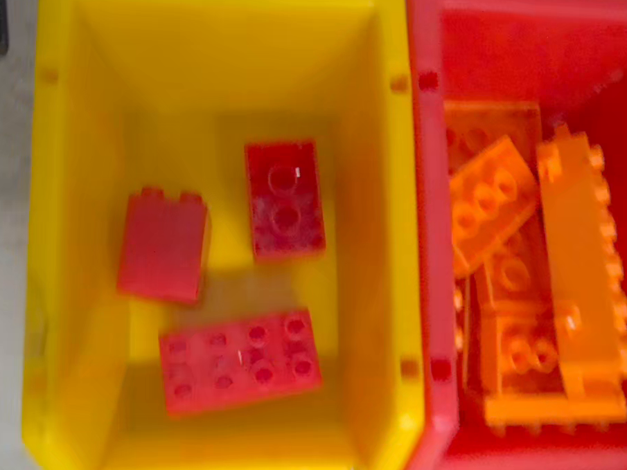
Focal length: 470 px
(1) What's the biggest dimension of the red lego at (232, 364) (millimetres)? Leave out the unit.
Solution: 64
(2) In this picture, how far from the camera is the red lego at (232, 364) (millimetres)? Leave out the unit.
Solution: 196
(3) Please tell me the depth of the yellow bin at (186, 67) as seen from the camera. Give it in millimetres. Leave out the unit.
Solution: 187
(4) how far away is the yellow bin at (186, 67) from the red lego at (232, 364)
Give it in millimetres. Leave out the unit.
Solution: 114
